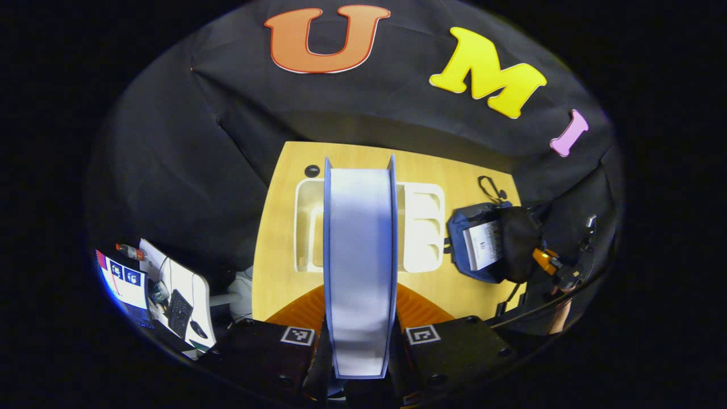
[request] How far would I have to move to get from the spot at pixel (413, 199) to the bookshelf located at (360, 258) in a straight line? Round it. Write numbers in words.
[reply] twelve inches
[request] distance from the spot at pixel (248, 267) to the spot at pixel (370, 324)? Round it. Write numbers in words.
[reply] fifty-three inches
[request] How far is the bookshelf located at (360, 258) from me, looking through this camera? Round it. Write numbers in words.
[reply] four inches
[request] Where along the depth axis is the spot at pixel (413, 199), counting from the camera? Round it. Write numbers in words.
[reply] fifteen inches
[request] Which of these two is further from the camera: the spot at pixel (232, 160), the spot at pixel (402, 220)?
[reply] the spot at pixel (232, 160)
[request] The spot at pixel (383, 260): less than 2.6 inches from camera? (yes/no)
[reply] no
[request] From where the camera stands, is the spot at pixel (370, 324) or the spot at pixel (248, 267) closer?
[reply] the spot at pixel (370, 324)
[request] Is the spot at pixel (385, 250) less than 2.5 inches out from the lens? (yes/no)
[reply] no
